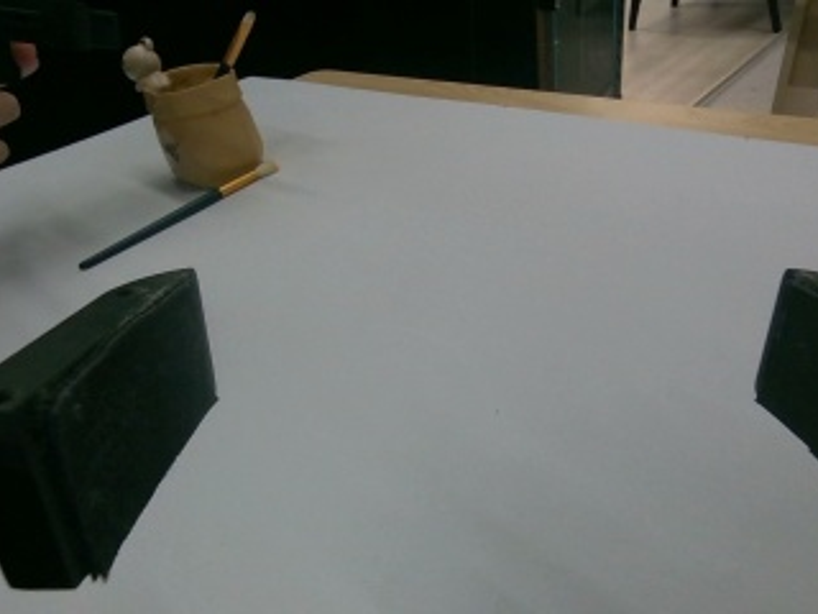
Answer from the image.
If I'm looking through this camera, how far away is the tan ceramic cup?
roughly 409mm
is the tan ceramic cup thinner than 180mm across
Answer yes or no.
yes
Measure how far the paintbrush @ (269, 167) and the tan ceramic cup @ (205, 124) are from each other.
roughly 56mm
